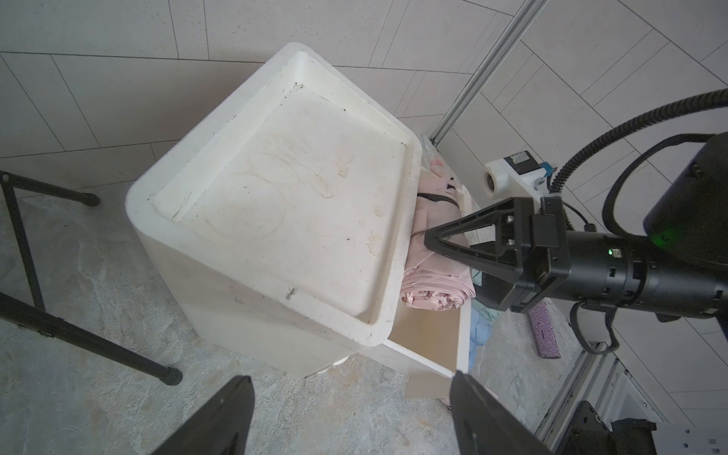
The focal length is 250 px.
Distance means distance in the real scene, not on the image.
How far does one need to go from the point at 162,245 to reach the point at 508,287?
26.1 centimetres

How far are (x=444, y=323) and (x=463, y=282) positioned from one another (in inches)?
2.20

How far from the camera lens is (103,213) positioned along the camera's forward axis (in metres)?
0.392

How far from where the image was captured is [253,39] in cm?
36.8

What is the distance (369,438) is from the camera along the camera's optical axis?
1.250 feet

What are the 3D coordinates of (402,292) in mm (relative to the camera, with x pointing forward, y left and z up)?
(256, -49, -50)

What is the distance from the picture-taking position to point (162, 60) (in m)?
0.330

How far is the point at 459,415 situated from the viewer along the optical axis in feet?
0.278

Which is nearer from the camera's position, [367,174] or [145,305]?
[367,174]

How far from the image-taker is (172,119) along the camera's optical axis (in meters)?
0.393

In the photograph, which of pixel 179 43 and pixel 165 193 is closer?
pixel 165 193

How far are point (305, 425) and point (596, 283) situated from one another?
0.373 m

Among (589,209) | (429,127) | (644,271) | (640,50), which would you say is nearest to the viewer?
(644,271)

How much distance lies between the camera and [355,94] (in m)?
0.316

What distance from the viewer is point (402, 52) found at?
1.750ft

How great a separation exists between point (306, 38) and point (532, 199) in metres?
0.400

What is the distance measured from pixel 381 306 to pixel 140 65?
40.7cm

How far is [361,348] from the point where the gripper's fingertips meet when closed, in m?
0.098

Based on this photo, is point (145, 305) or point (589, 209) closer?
point (145, 305)

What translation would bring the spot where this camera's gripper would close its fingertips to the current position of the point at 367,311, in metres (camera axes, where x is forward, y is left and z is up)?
(0.114, -0.011, -0.006)

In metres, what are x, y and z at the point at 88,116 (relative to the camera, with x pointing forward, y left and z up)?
(0.333, 0.348, 0.152)

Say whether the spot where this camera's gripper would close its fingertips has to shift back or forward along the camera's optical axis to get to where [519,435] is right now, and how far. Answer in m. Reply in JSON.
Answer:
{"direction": "back", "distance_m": 0.034}

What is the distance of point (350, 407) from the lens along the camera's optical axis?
391mm

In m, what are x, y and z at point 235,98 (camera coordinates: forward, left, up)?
(0.217, 0.101, 0.113)

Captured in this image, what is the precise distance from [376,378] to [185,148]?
0.403 meters

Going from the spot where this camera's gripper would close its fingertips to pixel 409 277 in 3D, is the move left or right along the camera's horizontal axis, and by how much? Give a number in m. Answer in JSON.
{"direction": "right", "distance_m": 0.054}

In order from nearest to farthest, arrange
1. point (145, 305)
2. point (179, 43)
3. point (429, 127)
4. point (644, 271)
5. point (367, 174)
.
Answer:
point (644, 271), point (367, 174), point (179, 43), point (145, 305), point (429, 127)
